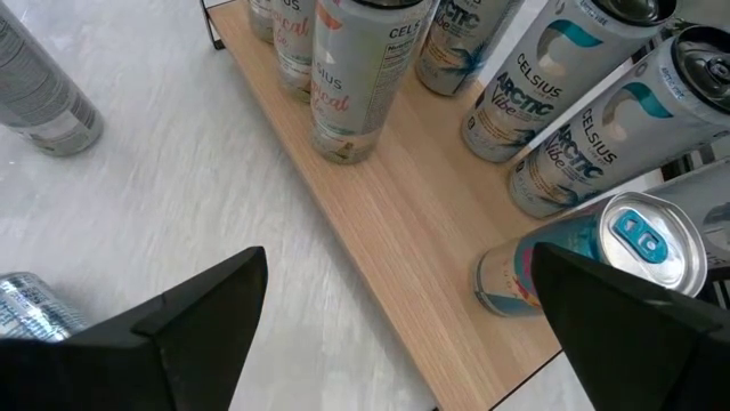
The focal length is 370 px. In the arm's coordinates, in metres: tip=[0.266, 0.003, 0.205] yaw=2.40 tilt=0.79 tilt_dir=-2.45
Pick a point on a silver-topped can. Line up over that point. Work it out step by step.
Silver-topped can: at (639, 247)
Spot straight below the gripper: (340, 331)
Offset right in the picture: about 0.118 m
Offset up in the picture: about 0.022 m
Picture right, in the arm's axes = (cos(yaw), sin(yaw)) = (cos(2.40), sin(2.40)) = (-0.737, 0.675)
Picture up, in the arm's axes = (-sin(yaw), cos(yaw)) = (-0.675, -0.737)
Move = offset right * picture right + offset up * picture up = 0.118 * (-0.737, 0.675) + 0.022 * (-0.675, -0.737) = (-0.102, 0.063) m
Goal = tip + move = (0.266, 0.003) + (-0.102, 0.063) = (0.164, 0.066) m
Length of the move = sqrt((-0.102)^2 + 0.063^2) = 0.120 m
Lined up already (within 0.02 m)? 0.120 >= 0.02, so no
